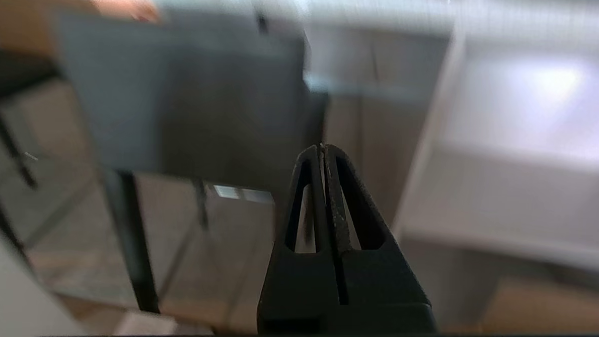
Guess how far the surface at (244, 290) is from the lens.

99.6cm

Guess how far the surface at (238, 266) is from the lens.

106.9cm

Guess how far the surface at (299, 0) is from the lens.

41.5cm

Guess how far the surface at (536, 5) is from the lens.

37.4cm

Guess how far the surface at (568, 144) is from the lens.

79.6cm

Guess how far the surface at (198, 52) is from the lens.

43.1cm

